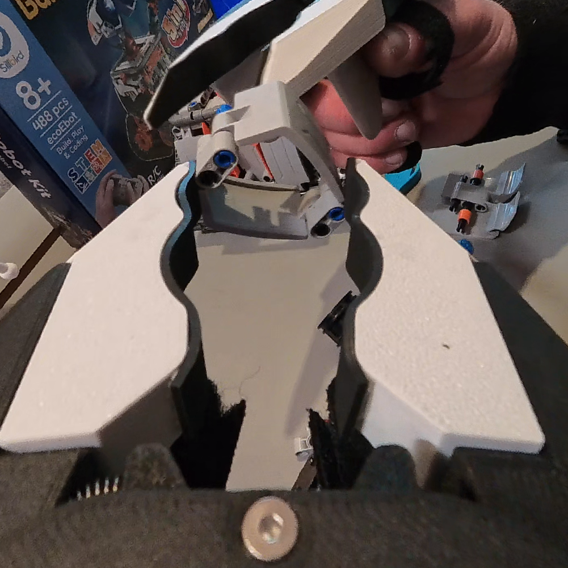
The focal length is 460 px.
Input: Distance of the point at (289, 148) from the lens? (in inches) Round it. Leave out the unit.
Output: 5
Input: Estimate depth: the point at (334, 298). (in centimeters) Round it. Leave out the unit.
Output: 31
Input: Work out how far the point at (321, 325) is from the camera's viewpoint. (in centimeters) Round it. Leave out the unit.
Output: 27
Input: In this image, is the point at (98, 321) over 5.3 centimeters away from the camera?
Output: Yes.
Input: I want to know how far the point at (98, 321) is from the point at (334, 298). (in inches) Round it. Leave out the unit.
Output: 9
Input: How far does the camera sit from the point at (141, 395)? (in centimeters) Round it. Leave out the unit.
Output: 7
